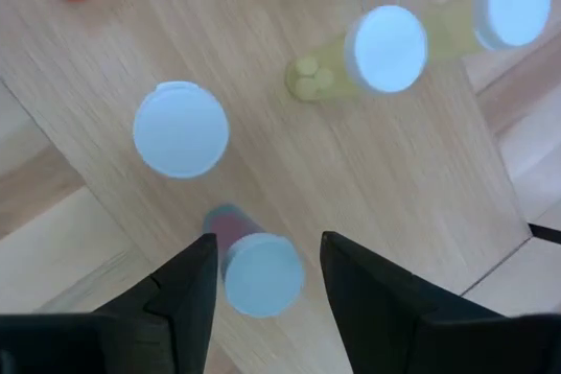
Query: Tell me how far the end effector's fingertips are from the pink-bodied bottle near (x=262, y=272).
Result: 0.3 in.
